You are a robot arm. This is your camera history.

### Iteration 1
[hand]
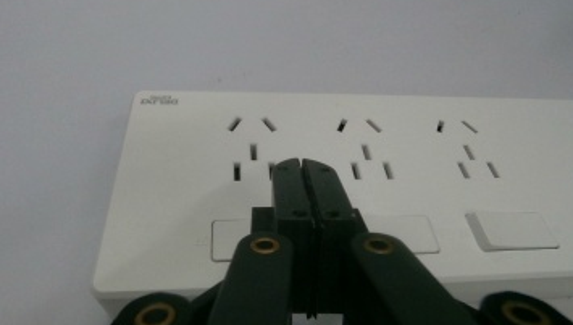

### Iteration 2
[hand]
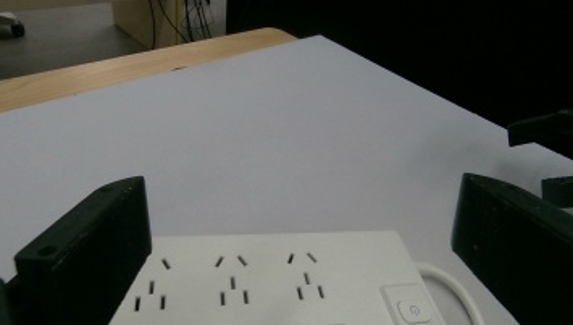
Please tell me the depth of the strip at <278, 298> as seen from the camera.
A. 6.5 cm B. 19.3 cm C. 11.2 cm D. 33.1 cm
B
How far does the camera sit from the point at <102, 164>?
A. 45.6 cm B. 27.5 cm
B
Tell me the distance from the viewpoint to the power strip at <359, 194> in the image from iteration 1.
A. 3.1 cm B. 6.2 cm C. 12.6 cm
C
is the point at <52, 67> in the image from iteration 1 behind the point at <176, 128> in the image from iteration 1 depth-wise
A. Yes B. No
A
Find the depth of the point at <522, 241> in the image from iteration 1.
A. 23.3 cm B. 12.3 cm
B
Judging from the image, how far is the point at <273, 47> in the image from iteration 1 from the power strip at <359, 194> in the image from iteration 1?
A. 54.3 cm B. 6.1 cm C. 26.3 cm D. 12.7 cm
D
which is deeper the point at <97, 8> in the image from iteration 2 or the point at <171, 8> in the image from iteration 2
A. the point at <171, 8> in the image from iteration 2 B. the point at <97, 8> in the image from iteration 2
B
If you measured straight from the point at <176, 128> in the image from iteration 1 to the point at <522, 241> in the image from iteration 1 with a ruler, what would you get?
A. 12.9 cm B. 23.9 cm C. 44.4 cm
A
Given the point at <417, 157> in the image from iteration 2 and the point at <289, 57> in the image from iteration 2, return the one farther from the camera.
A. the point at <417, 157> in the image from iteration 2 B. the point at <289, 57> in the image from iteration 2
B
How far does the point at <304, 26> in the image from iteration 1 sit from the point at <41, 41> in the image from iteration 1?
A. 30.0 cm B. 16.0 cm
B
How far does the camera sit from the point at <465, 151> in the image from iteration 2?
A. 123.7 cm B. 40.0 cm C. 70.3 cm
B
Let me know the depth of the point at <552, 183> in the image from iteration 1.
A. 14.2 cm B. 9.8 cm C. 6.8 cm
A
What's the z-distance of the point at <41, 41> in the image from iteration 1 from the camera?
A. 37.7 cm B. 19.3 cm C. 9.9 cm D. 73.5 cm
B
